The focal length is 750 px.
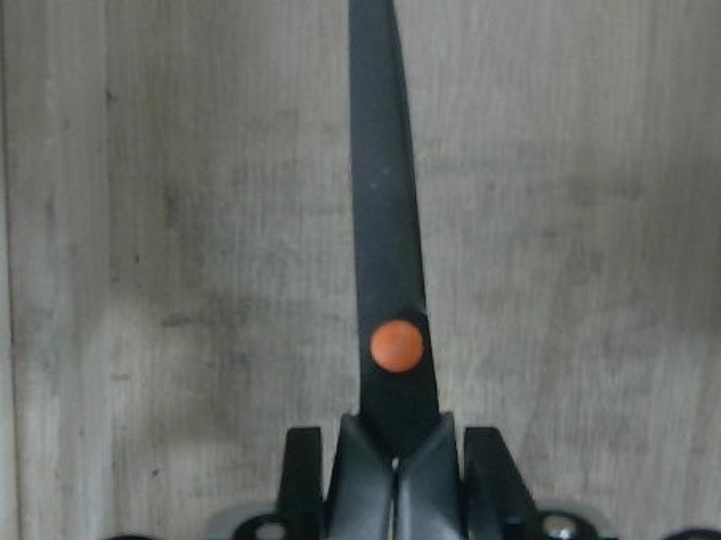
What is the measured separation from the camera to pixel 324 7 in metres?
0.18

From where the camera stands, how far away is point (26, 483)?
0.16m

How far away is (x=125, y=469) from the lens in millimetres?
198

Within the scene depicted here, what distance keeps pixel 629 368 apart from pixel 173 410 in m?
0.12

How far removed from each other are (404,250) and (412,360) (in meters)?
0.02

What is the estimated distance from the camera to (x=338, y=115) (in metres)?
0.19

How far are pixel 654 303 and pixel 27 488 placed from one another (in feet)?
0.52

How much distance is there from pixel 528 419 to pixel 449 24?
4.09 inches

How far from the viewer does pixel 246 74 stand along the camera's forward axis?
0.19m

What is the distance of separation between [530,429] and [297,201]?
3.40 inches

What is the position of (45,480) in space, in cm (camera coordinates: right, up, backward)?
(-7.0, -4.7, -16.2)

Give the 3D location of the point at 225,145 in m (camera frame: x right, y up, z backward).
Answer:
(-0.034, 0.032, -0.189)

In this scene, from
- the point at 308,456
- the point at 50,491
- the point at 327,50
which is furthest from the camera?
the point at 327,50

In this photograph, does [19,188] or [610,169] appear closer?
[19,188]

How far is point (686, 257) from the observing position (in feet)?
0.64

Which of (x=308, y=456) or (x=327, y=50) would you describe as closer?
(x=308, y=456)

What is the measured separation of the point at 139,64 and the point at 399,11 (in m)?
0.07

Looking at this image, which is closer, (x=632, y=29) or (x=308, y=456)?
(x=308, y=456)

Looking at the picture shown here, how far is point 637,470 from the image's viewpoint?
0.659 ft

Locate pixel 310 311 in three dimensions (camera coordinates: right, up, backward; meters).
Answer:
(-0.013, -0.011, -0.195)

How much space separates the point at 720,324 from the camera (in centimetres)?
19.6

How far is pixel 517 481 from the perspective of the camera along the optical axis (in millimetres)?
129

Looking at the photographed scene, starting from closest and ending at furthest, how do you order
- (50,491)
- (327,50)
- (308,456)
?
(308,456) < (50,491) < (327,50)
